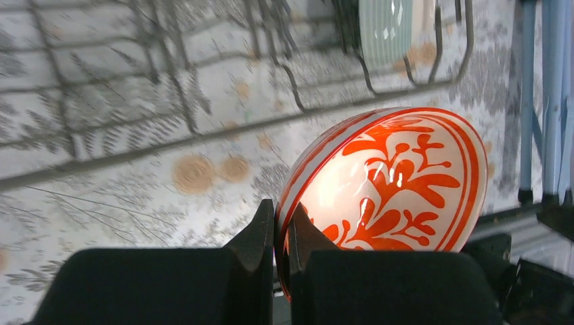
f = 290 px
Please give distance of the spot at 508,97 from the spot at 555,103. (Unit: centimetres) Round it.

6 cm

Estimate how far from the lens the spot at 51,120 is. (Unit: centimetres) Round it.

24 cm

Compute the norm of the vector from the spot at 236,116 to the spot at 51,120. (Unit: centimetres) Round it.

15 cm

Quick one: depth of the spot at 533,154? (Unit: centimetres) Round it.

45 cm

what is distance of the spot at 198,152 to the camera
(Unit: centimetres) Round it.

28 cm

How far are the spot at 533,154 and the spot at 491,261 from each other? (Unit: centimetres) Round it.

18 cm

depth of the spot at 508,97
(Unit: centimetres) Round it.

45 cm

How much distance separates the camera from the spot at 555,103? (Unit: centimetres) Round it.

40 cm

